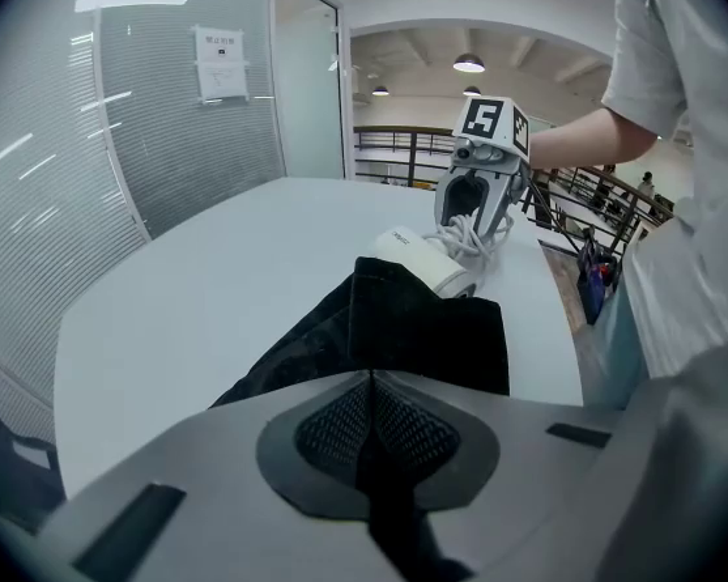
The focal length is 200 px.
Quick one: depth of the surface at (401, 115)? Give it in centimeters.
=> 374.4cm, roughly.
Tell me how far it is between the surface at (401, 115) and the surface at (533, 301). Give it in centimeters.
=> Looks like 562.9cm.
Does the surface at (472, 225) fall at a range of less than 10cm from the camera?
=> nope
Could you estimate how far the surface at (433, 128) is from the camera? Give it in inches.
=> The surface at (433, 128) sits about 58.3in away.
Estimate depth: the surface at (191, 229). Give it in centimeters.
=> 42.9cm from the camera.
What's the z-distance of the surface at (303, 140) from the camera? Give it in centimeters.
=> About 129.7cm.
